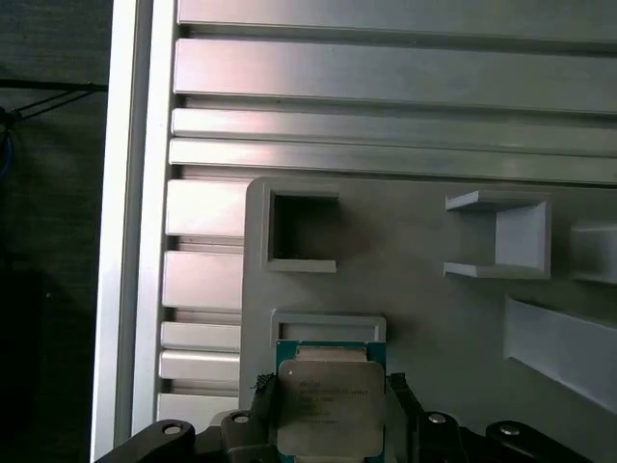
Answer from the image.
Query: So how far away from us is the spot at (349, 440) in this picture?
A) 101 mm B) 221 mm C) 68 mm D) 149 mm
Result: D)
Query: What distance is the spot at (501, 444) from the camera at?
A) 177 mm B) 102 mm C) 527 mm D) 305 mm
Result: B)
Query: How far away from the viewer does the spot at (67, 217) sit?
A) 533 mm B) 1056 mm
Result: B)
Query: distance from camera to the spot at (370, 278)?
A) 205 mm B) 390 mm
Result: A)
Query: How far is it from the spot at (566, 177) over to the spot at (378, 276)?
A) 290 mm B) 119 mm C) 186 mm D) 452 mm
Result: B)
